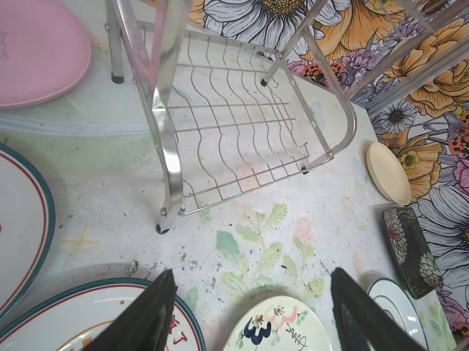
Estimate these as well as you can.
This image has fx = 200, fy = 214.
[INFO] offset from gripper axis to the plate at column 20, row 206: left 0.23 metres, down 0.03 metres
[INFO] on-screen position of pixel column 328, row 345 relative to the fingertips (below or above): below
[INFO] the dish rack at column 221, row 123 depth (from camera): 0.38 metres
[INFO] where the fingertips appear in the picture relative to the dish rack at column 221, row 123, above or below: below
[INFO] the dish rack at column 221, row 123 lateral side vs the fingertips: left
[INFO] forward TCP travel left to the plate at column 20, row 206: 0.10 metres
